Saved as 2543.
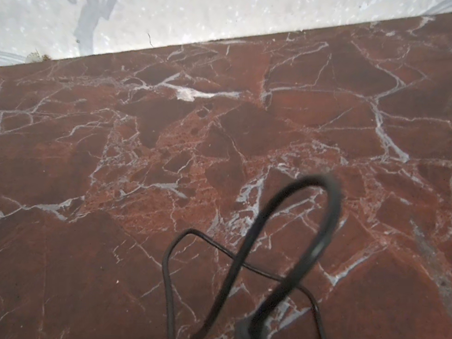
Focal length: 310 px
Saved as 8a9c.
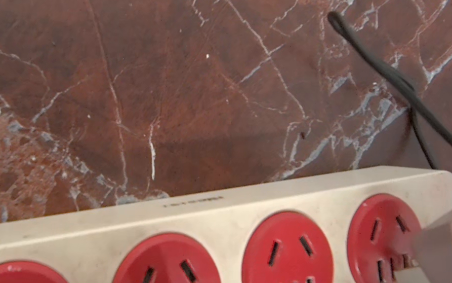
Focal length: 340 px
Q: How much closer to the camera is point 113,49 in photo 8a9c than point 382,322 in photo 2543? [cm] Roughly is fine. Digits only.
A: 5
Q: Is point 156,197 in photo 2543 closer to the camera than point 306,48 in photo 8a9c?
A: Nope.
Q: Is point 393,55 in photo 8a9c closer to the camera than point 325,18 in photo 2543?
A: Yep.
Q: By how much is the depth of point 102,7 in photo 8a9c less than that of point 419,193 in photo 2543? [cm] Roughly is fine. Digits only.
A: 11
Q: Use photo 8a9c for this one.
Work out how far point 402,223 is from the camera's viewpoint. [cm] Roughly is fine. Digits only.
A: 16
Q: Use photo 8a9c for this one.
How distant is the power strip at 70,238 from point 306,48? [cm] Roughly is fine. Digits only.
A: 14
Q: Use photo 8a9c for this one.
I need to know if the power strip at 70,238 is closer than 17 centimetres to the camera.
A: Yep.
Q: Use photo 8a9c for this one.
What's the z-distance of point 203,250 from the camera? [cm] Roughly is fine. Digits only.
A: 11
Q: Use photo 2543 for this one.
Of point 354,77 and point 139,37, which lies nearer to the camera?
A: point 354,77
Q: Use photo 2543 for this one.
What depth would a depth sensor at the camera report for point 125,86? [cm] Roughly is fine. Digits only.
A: 33
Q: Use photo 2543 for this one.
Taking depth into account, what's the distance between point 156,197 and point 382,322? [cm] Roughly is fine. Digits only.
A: 17
